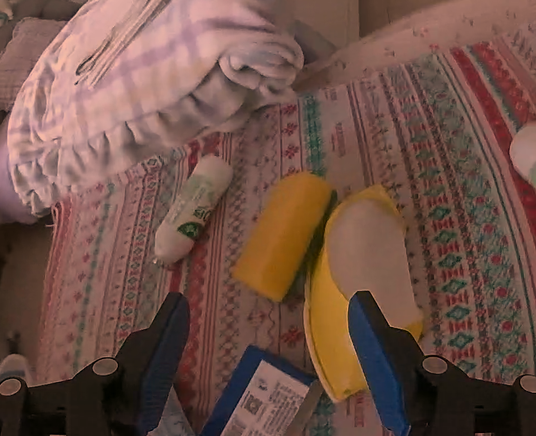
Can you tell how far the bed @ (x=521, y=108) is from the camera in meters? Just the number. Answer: 0.22
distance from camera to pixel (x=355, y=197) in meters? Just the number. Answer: 0.20
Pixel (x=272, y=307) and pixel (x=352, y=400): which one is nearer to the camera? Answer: pixel (x=352, y=400)
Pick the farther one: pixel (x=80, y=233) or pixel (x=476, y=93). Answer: pixel (x=80, y=233)
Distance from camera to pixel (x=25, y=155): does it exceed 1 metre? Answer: no
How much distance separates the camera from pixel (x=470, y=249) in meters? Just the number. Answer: 0.20
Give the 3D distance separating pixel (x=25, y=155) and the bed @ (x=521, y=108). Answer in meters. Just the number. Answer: 0.71
